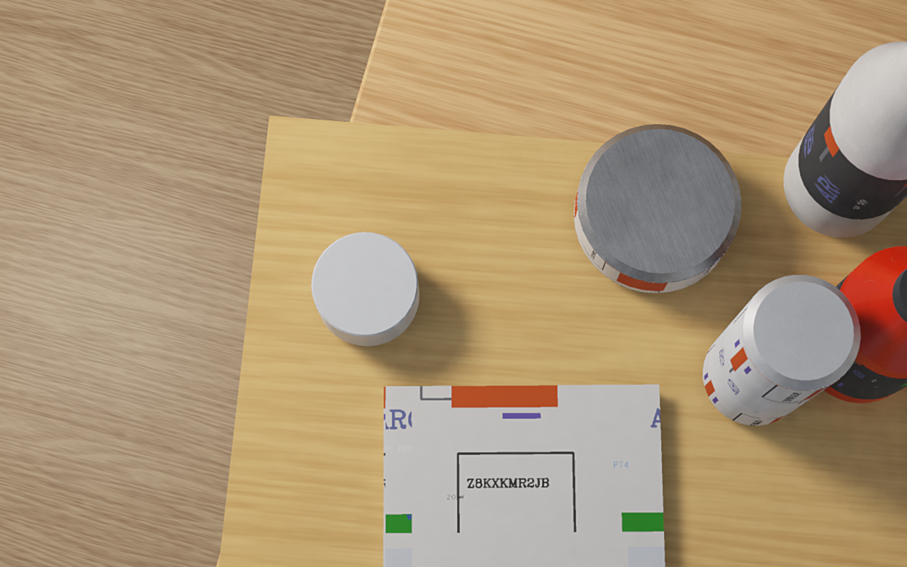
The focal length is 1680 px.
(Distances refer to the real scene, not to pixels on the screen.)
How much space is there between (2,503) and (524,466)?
0.905 m

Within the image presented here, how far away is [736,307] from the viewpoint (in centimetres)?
89.2

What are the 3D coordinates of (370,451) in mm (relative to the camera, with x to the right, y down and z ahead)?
(-43, 88, 877)

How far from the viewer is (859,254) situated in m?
0.898

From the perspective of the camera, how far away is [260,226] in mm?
902

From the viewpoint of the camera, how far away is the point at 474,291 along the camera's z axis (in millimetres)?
894

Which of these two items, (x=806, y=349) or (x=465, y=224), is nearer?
(x=806, y=349)

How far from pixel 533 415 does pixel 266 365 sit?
0.143 m

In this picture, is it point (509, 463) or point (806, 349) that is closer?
point (806, 349)

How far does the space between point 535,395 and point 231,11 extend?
0.961 metres

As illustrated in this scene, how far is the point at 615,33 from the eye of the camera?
92.5 cm

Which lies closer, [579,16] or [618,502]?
[618,502]

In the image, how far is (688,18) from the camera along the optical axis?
927 millimetres

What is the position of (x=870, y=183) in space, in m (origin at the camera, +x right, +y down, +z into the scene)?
(0.198, -0.048, 0.798)

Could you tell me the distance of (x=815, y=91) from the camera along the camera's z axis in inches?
36.14

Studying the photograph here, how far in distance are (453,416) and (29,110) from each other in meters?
0.974

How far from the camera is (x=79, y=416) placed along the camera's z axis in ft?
5.397
